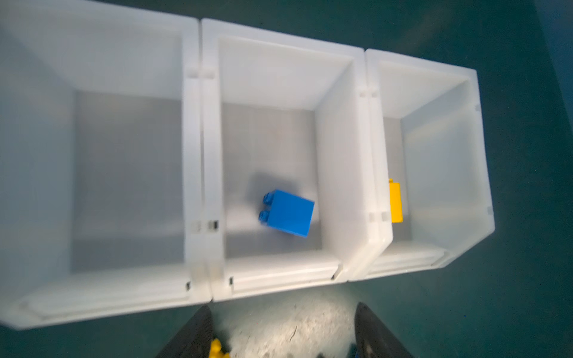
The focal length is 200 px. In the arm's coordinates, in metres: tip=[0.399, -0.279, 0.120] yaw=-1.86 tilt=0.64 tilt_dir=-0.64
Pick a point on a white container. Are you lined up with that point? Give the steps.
White container: at (100, 98)
Going straight down, the gripper lands at: (262, 263)
Error right in the picture ~ -0.138 m
Error up in the picture ~ 0.130 m
Picture right, in the arm's axes = (cos(yaw), sin(yaw)) = (cos(-1.86), sin(-1.86)) = (-0.285, -0.958)
Picture up, in the arm's axes = (-sin(yaw), cos(yaw)) = (0.958, -0.285)
Move = error right * picture right + error up * picture up = -0.138 * (-0.285, -0.958) + 0.130 * (0.958, -0.285) = (0.164, 0.095) m
Target = tip + move = (0.399, -0.279) + (0.164, 0.095) = (0.563, -0.184) m
Distance to move = sqrt(0.164**2 + 0.095**2) = 0.190 m
Lined up (within 0.02 m)? 0.190 >= 0.02, so no
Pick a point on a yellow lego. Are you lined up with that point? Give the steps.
Yellow lego: at (394, 185)
Going straight down, the gripper lands at: (262, 263)
Error right in the picture ~ 0.136 m
Error up in the picture ~ 0.063 m
Picture right, in the arm's axes = (cos(yaw), sin(yaw)) = (cos(-1.86), sin(-1.86)) = (-0.285, -0.958)
Picture up, in the arm's axes = (-sin(yaw), cos(yaw)) = (0.958, -0.285)
Move = error right * picture right + error up * picture up = 0.136 * (-0.285, -0.958) + 0.063 * (0.958, -0.285) = (0.022, -0.148) m
Target = tip + move = (0.399, -0.279) + (0.022, -0.148) = (0.421, -0.427) m
Distance to move = sqrt(0.022**2 + (-0.148)**2) = 0.150 m
Lined up (within 0.02 m)? 0.150 >= 0.02, so no
